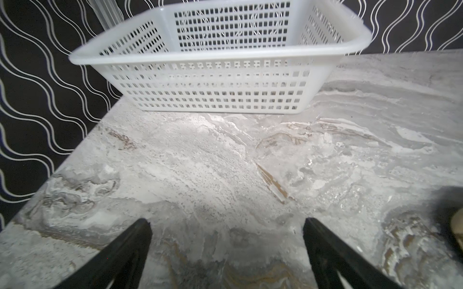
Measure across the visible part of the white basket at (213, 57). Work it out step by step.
Real size ≈ 31.2 cm
Edge pixels: (68, 57), (342, 57)
Size in the image = 342 − 68 = 274 px
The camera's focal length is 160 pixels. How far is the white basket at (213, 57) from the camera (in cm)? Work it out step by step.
Depth = focal length × real size / size in the image = 160 × 31.2 / 274 = 18.2 cm
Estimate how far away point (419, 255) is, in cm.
12.7
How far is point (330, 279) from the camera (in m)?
0.08
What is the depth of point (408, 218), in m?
0.14
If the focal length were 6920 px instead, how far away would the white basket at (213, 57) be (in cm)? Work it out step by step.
Depth = focal length × real size / size in the image = 6920 × 31.2 / 274 = 788.0 cm
